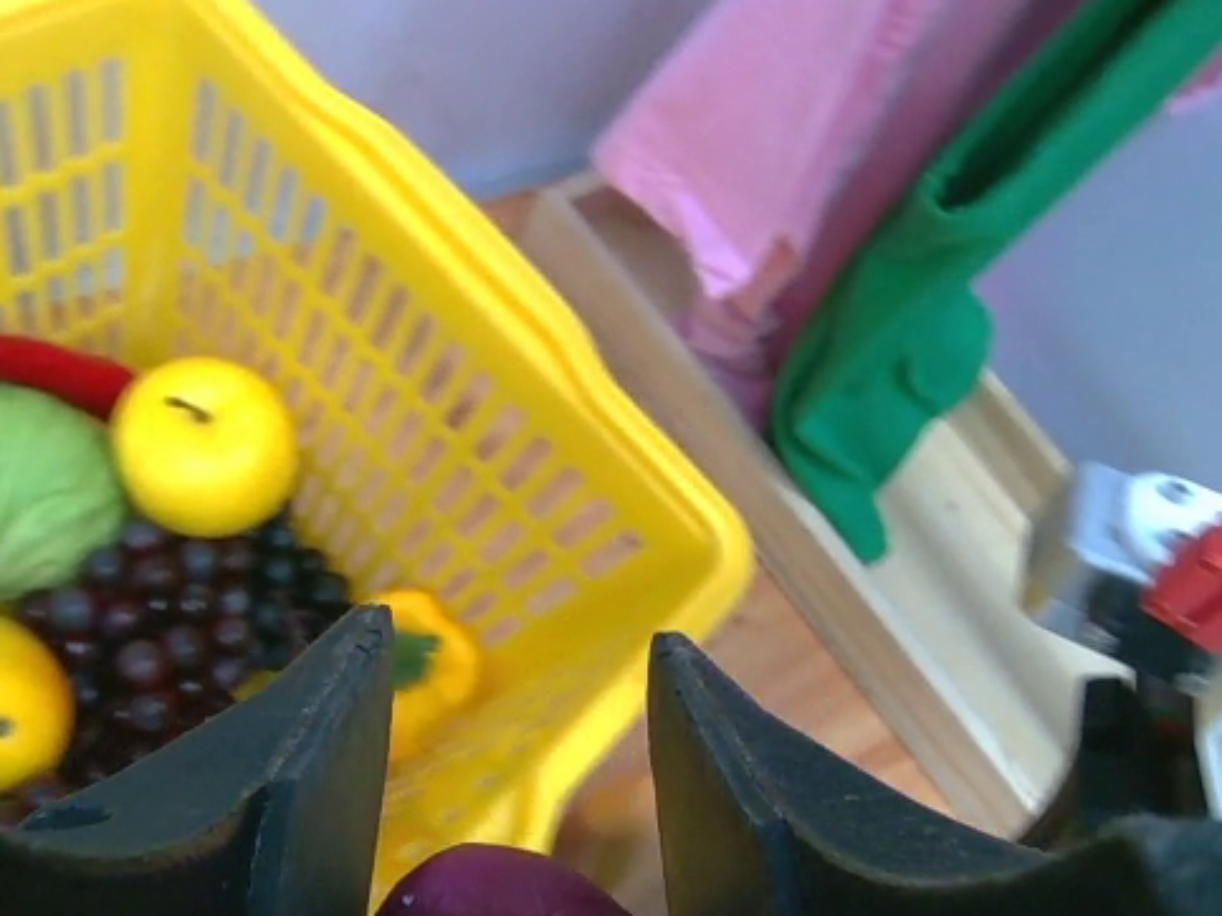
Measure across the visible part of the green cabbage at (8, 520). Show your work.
Physical size: about 9.1 cm
Opposite edges: (8, 385), (8, 598)
Apparent size = 598 - 385 = 213 px
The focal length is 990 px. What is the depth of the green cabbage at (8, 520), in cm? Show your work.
Distance from the camera = focal length * physical size / apparent size = 990 * 9.1 / 213 = 42.3 cm
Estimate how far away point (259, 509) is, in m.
0.455
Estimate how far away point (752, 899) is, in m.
0.084
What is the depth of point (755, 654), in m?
0.613
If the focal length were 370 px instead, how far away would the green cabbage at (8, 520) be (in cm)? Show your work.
Distance from the camera = focal length * physical size / apparent size = 370 * 9.1 / 213 = 15.8 cm
